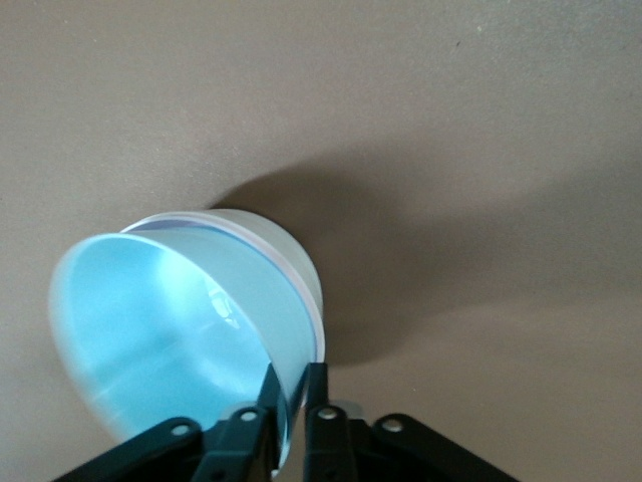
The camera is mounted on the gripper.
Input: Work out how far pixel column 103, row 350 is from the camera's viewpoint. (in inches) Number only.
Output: 6.9
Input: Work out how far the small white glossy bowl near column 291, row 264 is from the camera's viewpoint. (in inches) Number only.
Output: 6.3
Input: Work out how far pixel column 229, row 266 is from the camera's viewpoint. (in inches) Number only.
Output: 5.5
